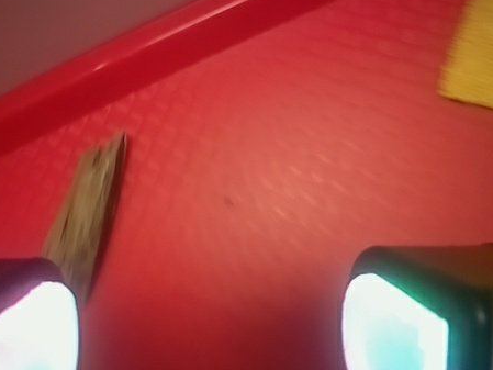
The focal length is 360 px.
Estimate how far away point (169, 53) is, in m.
0.17
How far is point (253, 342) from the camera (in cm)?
13.9
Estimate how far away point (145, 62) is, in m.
0.17
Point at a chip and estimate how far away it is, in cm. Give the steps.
Location: (92, 208)
Edge pixels: (62, 203), (112, 220)
Span in the image = sqrt((112 - 62)**2 + (220 - 203)**2) = 53 px
Real span ~ 2.5 cm
Distance = focal length * real span / span in the image = 360 * 2.5 / 53 = 17.0 cm
